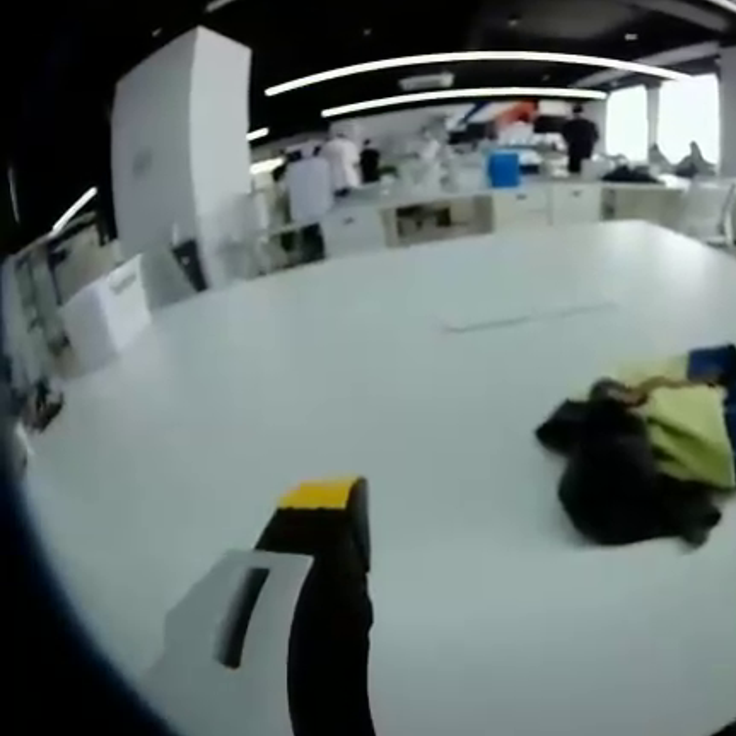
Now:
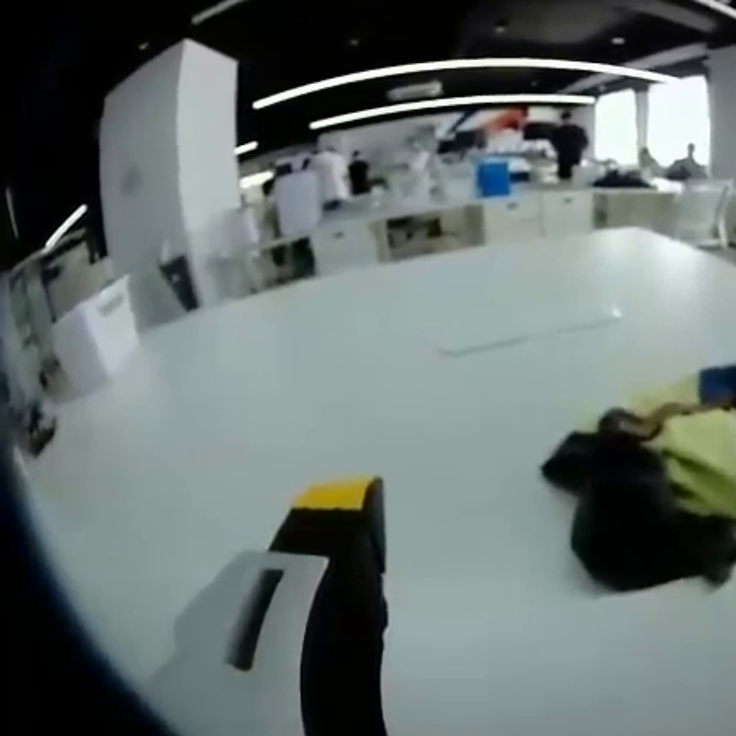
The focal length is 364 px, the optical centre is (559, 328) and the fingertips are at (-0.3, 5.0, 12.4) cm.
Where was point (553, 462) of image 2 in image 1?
[546, 427]
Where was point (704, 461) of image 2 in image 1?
[686, 430]
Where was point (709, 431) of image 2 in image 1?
[694, 404]
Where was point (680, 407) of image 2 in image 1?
[667, 381]
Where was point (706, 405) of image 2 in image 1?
[692, 381]
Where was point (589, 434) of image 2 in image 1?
[581, 402]
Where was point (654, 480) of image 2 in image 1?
[638, 445]
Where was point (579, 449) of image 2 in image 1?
[571, 416]
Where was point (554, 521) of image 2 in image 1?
[543, 480]
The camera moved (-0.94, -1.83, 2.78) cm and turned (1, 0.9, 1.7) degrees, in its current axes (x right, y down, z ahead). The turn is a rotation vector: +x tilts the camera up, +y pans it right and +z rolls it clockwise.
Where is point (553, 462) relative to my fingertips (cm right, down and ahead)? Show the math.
In image 1: (546, 427)
Lens distortion: too large to triangulate
Depth by eye ≈ 30.6 cm
Right of the camera ≈ -0.5 cm
Down from the camera ≈ 11.8 cm
From the fingertips = (right, down, depth) − fingertips = (-0.5, 11.8, 30.6) − (-0.3, 5.0, 12.4) = (-0.2, 6.8, 18.2) cm
Would the fingertips close on that exact spot? no
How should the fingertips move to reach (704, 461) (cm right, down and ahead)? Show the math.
In image 1: (686, 430)
Lens distortion: too large to triangulate
Depth by eye ≈ 25.6 cm
Right of the camera ≈ 11.4 cm
Down from the camera ≈ 10.5 cm
From the fingertips = (right, down, depth) − fingertips = (11.4, 10.5, 25.6) − (-0.3, 5.0, 12.4) = (11.7, 5.5, 13.2) cm
Would the fingertips close on that exact spot? no
